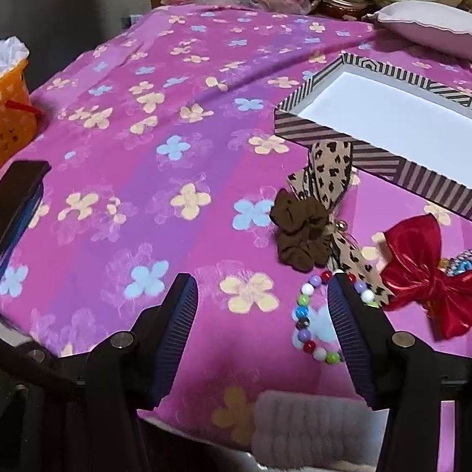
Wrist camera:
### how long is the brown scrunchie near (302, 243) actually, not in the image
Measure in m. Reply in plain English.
around 0.059 m

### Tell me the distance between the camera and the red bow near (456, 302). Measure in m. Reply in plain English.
Close to 0.190 m.

